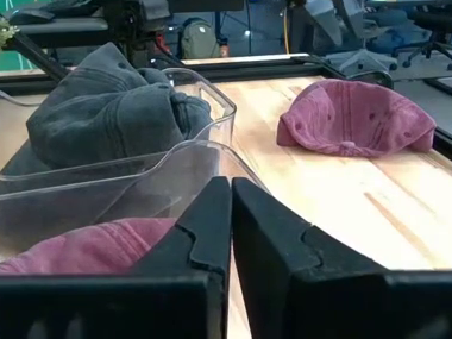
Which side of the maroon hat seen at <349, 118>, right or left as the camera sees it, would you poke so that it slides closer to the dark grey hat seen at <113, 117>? Right
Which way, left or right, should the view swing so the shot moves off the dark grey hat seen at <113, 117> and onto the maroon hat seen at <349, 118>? Right
